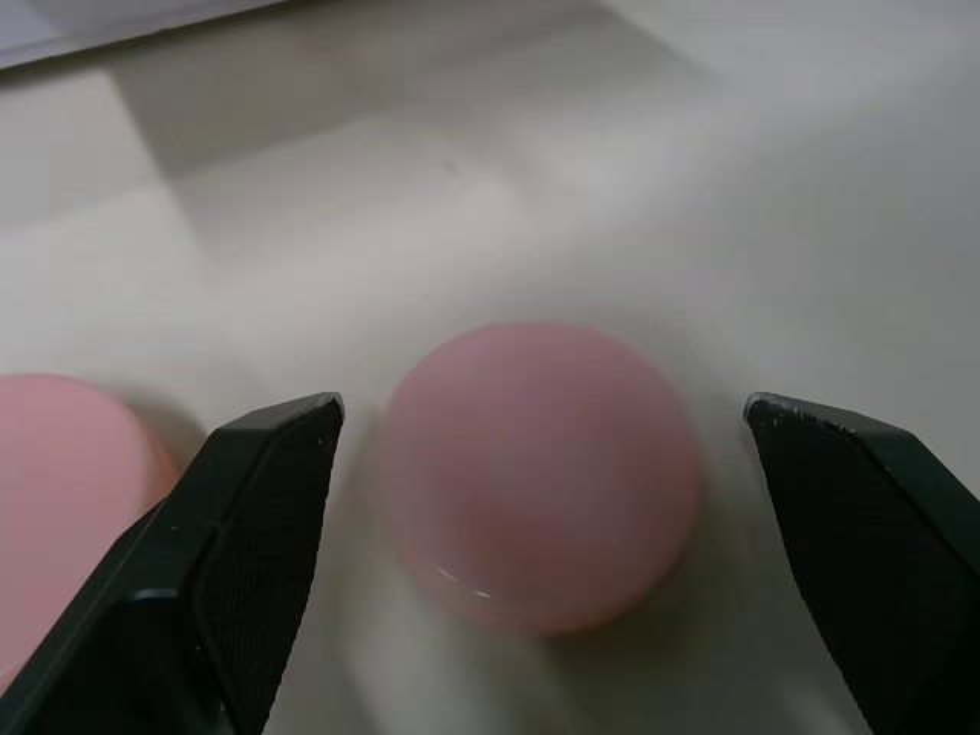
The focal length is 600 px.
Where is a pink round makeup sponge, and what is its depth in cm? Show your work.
Position in the image: (539, 493)
Edge pixels: (382, 479), (700, 479)
Apparent size = 700 - 382 = 318 px
True size ~ 5.0 cm
Distance from the camera = focal length * true size / apparent size = 600 * 5.0 / 318 = 9.4 cm
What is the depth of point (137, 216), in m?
0.15
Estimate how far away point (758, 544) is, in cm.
9.2
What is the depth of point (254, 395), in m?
0.11
